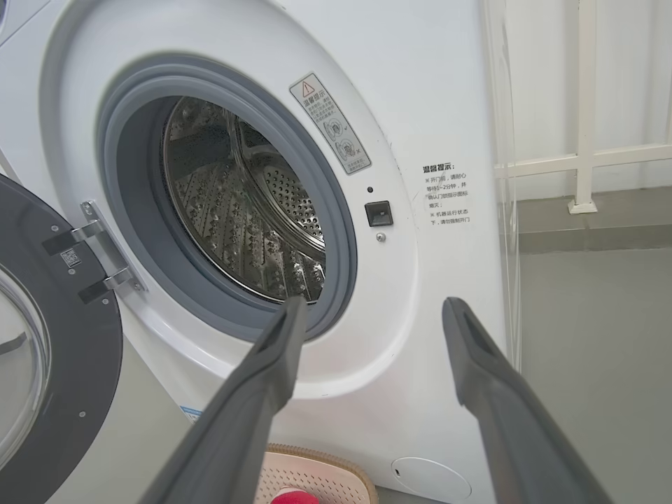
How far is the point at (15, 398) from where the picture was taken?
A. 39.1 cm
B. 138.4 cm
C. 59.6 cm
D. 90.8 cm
A

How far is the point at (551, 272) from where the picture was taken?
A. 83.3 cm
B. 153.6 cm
A

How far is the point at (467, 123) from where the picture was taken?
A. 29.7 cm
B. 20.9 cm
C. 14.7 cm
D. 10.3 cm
B

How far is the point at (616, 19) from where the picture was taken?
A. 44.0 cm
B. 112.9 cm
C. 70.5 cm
C

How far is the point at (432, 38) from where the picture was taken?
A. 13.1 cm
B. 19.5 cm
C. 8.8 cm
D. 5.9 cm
B

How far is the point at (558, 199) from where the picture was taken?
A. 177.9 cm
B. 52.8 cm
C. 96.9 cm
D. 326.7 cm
C

